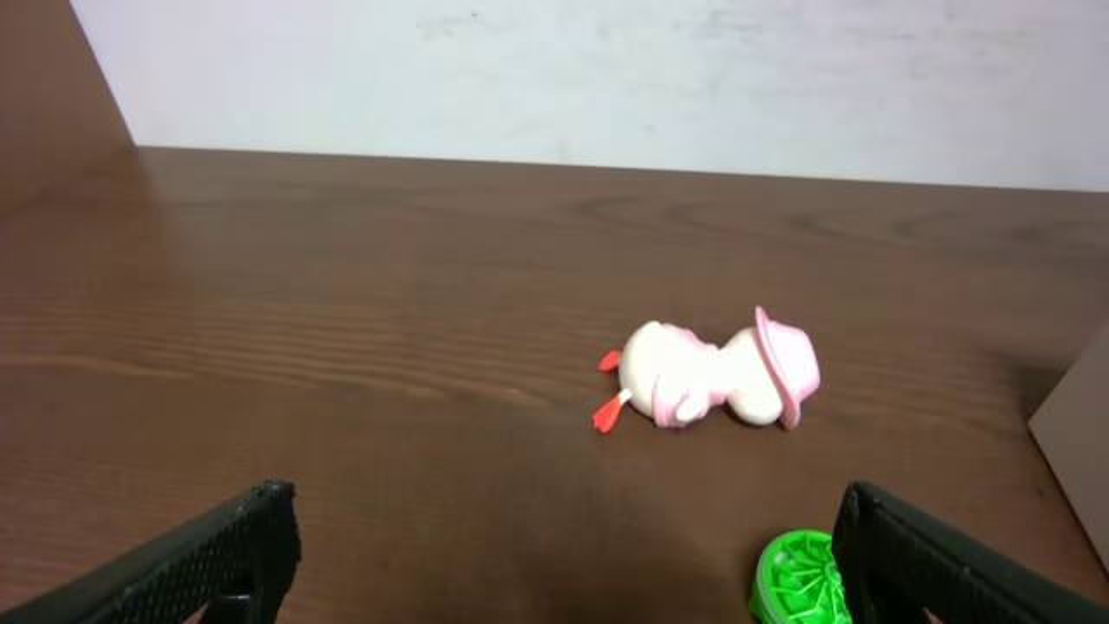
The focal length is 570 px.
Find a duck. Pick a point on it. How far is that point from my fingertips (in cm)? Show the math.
Where the fingertips would meet: pixel (553, 512), depth ≈ 9.5 cm
Duck: pixel (704, 377), depth ≈ 30.0 cm
Ahead = object depth - fingertip depth = 30.0 - 9.5 = 20.5 cm
Right of the fingertips ≈ 7.8 cm
Down from the fingertips ≈ 0.0 cm
Distance = sqrt(ahead^2 + right^2 + down^2) = sqrt(20.5^2 + 7.8^2 + 0.0^2) = 21.9 cm
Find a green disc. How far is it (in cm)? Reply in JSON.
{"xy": [801, 581], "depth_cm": 22.1}
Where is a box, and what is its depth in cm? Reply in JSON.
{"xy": [1082, 425], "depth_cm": 27.6}
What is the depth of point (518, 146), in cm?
58.9
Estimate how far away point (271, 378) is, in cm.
34.2
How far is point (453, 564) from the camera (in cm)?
25.0
